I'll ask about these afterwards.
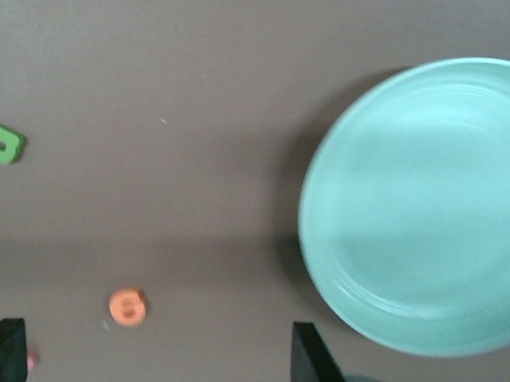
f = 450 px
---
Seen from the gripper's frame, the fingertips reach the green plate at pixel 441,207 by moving 18.2 centimetres right, 1.6 centimetres up and 14.5 centimetres forward.
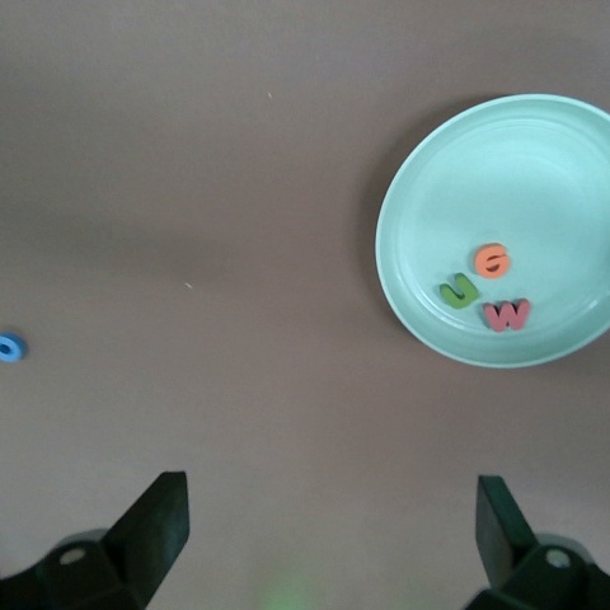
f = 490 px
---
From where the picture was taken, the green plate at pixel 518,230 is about 36.0 centimetres away.
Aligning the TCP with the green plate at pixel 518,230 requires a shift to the right.
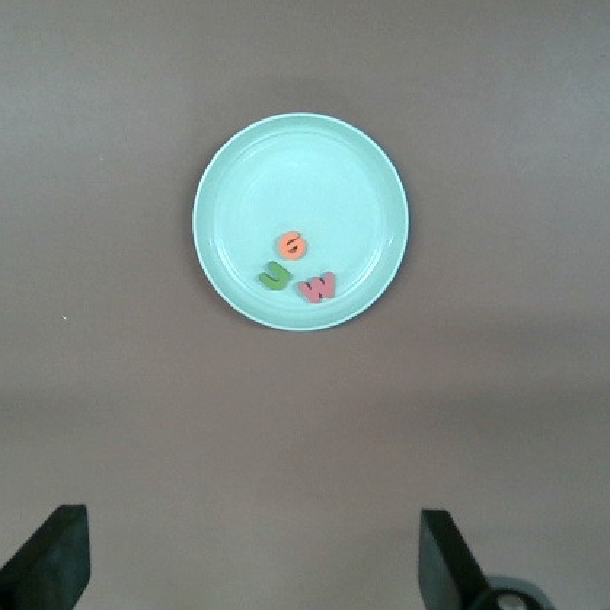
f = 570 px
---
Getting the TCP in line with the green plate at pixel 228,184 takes 4.9 centimetres left and 14.0 centimetres up.
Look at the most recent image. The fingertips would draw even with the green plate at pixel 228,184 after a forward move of 37.9 centimetres.
